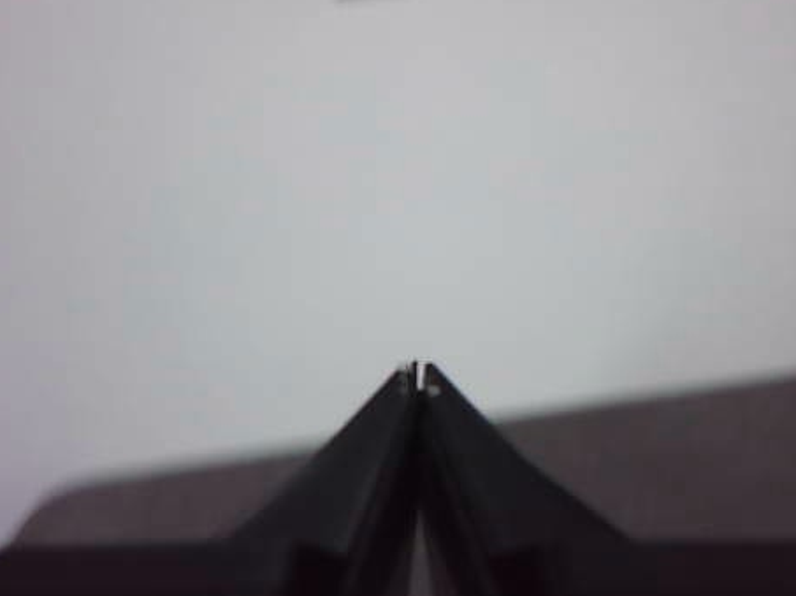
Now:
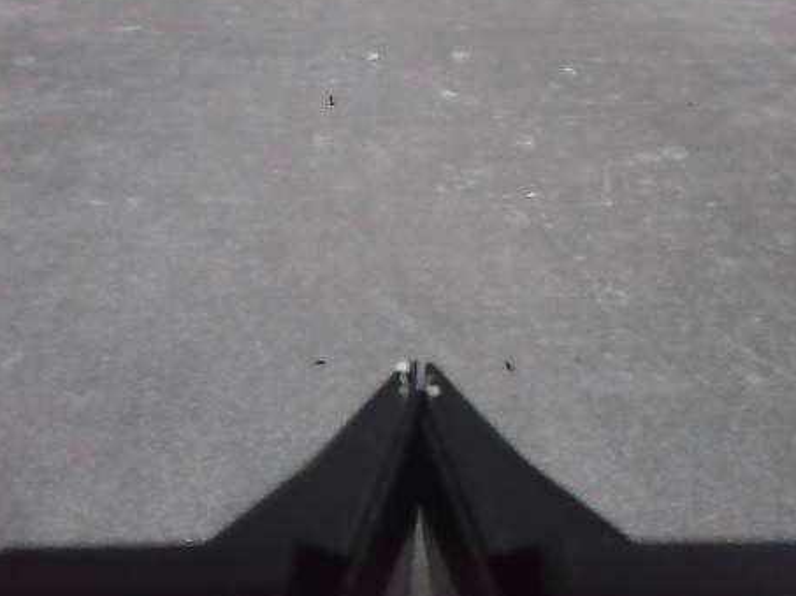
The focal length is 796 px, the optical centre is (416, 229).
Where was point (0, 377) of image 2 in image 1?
out of view
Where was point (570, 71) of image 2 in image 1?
hidden
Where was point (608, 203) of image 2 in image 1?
out of view
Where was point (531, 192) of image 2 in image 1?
out of view
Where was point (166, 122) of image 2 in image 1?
out of view
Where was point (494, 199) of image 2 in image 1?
out of view
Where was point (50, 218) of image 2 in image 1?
out of view
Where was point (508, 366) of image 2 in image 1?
out of view
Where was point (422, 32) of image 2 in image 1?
hidden
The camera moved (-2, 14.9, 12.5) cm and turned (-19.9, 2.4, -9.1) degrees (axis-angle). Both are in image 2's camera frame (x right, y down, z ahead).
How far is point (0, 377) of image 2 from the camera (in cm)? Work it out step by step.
In image 1: out of view, so can't triangulate
Estimated depth ~ 29.8 cm
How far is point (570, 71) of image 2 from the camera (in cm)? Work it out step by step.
In image 1: hidden, so can't triangulate
Estimated depth ~ 57.3 cm
